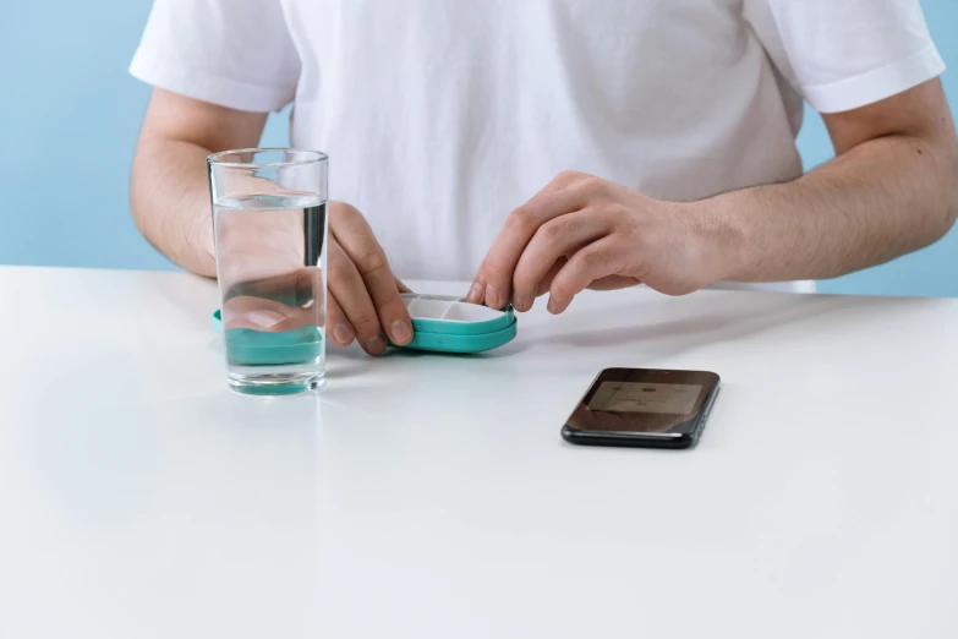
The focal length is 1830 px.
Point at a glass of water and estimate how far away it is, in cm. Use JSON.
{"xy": [271, 266], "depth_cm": 108.8}
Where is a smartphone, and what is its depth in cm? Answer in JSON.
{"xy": [644, 409], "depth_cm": 103.2}
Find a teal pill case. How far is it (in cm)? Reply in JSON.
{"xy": [426, 332], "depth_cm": 116.4}
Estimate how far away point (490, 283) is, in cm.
117.9
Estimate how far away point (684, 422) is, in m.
1.004
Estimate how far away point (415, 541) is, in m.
0.889
